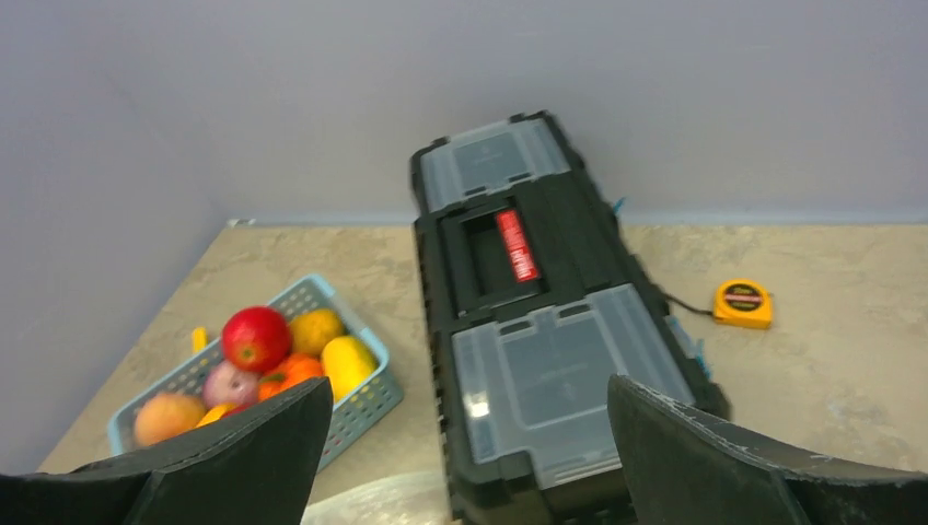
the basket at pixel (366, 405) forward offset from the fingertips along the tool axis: 20.8 cm
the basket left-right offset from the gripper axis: 11.4 cm left
